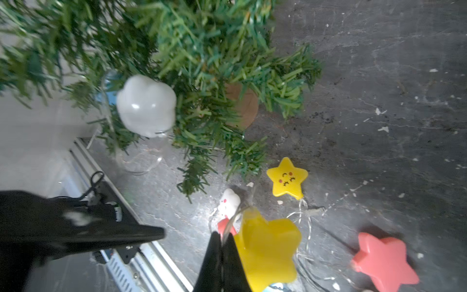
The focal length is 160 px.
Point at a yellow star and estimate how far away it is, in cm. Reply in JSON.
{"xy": [287, 177], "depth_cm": 24.0}
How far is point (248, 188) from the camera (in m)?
0.278
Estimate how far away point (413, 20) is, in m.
0.231
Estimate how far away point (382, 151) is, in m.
0.217
